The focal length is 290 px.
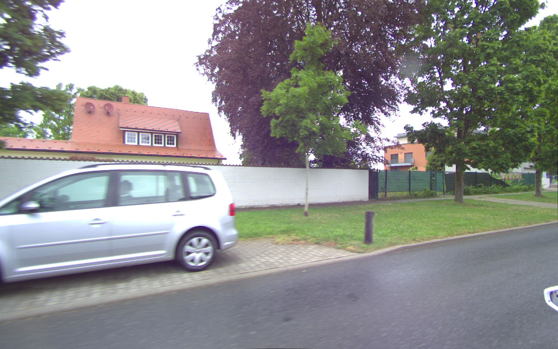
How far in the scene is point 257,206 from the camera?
14.1m

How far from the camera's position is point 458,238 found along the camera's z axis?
287 inches

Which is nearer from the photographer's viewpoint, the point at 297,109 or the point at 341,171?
the point at 297,109

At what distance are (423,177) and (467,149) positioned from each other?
763 cm

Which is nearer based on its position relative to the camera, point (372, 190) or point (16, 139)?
point (372, 190)

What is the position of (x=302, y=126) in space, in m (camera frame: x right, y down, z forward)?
(0.68, -1.54, 9.11)

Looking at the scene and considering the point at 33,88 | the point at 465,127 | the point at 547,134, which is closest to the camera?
the point at 33,88

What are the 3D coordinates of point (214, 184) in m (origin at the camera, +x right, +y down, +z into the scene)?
(-1.12, 0.12, 4.82)

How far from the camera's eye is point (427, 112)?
1618 cm

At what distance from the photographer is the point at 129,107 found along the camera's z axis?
2844cm

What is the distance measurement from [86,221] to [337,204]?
1262cm

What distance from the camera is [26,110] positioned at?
5.88 m

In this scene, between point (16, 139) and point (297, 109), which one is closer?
point (297, 109)

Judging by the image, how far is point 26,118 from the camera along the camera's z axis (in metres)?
7.06

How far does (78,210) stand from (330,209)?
9.57m

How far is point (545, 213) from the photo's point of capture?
456 inches

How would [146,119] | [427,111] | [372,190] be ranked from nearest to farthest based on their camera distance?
[427,111]
[372,190]
[146,119]

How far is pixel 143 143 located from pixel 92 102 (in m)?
6.10

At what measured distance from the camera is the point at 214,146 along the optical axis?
30.2 metres

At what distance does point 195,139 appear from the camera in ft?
97.6

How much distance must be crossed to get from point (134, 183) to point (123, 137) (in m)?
25.1

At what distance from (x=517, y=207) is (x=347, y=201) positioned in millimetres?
7933

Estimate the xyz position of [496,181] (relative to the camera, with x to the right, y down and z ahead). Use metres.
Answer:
(20.33, 0.42, 27.00)
